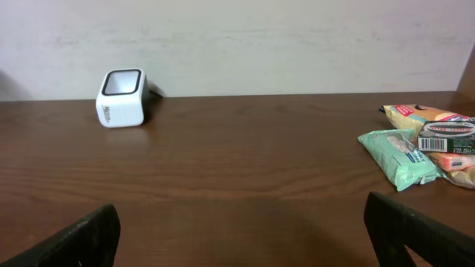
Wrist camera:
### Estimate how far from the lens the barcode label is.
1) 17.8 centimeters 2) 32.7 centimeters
2

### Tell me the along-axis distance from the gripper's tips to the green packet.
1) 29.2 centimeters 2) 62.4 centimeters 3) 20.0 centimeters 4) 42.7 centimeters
3

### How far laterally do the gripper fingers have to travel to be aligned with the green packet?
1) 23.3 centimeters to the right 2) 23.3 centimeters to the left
1

